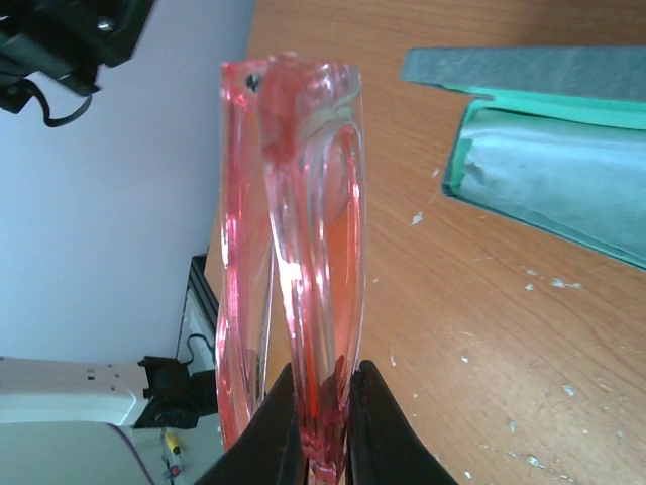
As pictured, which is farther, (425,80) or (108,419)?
(108,419)

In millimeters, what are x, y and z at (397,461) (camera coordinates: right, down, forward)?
(10, 31, 54)

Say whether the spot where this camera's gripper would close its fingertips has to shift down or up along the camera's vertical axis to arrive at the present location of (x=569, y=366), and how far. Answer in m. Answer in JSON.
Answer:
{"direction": "down", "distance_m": 0.037}

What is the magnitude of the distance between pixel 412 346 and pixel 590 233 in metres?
0.159

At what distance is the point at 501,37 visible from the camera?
9.89 inches

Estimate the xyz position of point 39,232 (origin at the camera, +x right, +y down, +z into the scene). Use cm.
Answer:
(-45.9, -1.3, 63.4)

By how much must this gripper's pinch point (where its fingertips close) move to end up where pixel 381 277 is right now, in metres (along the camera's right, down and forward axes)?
(0.049, -0.001, 0.249)

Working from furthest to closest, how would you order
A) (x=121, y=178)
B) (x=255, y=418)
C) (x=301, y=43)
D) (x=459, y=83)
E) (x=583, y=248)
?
1. (x=121, y=178)
2. (x=301, y=43)
3. (x=583, y=248)
4. (x=459, y=83)
5. (x=255, y=418)

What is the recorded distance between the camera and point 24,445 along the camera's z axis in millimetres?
738

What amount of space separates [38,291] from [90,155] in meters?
0.264

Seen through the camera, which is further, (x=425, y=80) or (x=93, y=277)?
(x=93, y=277)

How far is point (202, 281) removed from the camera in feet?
2.441

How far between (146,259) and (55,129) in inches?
10.61

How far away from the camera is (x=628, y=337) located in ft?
0.640

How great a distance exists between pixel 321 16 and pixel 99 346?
73.8 cm

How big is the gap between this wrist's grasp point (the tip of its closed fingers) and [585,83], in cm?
13.4

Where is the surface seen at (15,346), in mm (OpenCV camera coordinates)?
(-554, 190, 704)

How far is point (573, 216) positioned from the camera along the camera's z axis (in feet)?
0.681

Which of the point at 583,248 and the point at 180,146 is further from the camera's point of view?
the point at 180,146

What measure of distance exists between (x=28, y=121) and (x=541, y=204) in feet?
2.148

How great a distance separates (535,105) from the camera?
0.677 ft

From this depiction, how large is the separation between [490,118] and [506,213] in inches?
2.27

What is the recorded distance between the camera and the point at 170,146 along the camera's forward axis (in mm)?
666

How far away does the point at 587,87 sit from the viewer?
0.450 feet

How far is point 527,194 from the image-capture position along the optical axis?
0.758 ft

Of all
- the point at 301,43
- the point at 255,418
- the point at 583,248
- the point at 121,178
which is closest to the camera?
the point at 255,418

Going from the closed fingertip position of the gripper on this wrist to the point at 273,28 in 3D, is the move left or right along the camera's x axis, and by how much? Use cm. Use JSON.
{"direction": "left", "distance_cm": 6.7}
